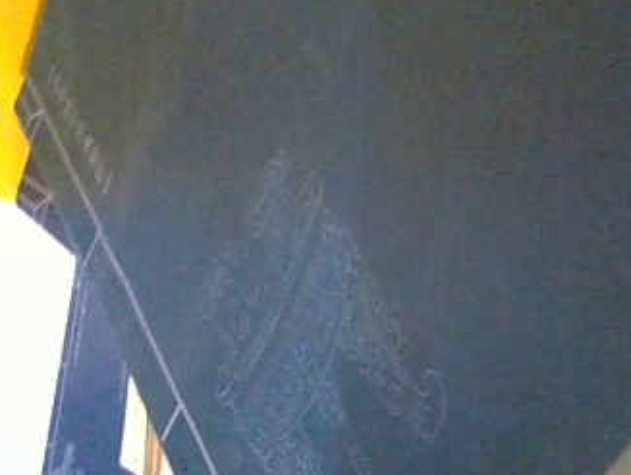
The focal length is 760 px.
Prompt: Need depth of the top book at pixel <533, 112> from the camera.
A: 4.5 cm B: 7.7 cm C: 2.6 cm
Response: B

Prompt: is the camera less than 7 cm away from point <246, 136>
A: Yes B: No
Response: B

Prompt: Which is further into the scene, point <568, 371> or point <350, 240>?
A: point <568, 371> B: point <350, 240>
Response: B

Prompt: Where along the depth axis is point <68, 211>, counting from the camera?
A: 9.3 cm B: 4.8 cm C: 18.1 cm
Response: C

Prompt: what is distance of point <85, 404> to the camera
A: 27.0 cm B: 45.4 cm
Response: B

